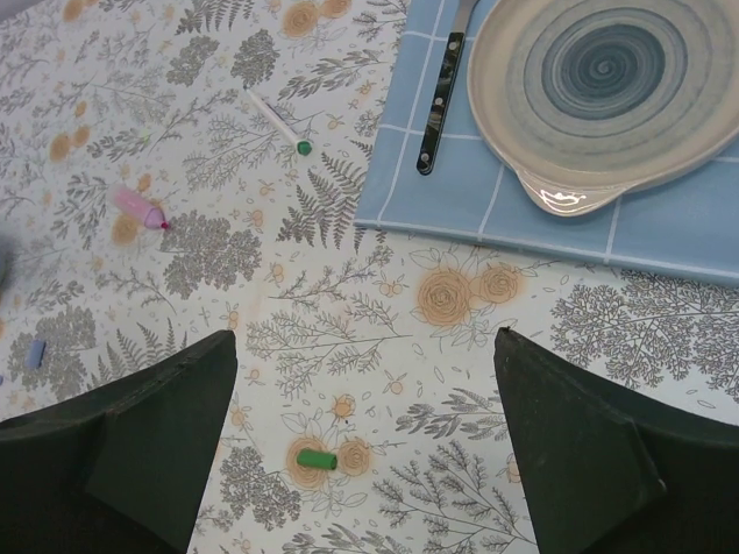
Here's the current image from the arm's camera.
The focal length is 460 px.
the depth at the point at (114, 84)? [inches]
21.7 in
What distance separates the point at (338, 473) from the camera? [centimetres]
35.3 cm
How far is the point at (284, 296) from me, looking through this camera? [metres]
0.400 m
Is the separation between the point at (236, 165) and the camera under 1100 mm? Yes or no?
yes
